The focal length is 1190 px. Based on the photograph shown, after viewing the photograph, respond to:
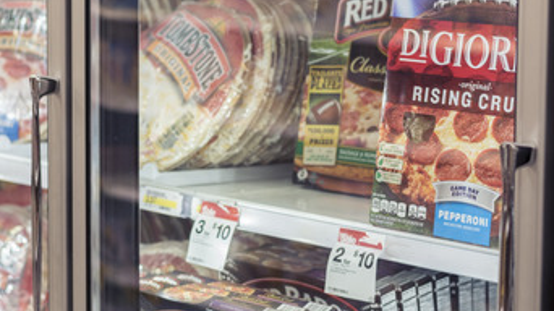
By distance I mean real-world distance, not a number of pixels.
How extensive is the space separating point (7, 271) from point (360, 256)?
94 centimetres

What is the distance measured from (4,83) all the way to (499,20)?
108cm

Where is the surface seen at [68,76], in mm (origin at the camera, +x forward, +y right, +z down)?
(1802, -319, -120)

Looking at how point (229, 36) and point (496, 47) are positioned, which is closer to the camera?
point (496, 47)

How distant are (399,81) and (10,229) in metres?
1.02

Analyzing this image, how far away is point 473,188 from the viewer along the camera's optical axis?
1604 millimetres

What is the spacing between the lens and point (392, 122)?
1.70m

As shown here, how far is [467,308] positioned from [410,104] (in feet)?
1.02

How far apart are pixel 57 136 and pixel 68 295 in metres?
0.26

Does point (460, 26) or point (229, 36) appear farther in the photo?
point (229, 36)

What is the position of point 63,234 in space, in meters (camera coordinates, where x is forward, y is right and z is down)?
(1.85, -0.33, 0.12)

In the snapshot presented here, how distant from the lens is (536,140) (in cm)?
133

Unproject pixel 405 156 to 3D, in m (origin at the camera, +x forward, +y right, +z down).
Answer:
(1.68, 0.18, 0.00)

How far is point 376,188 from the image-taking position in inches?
66.8

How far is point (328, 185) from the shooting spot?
191 centimetres

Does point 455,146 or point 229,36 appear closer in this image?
point 455,146

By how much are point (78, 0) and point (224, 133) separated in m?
0.36

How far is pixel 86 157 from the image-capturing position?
1807 mm

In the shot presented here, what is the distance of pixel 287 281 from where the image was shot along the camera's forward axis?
6.28ft

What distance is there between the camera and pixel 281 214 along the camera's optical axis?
173 cm

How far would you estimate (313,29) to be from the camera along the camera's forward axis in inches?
76.1
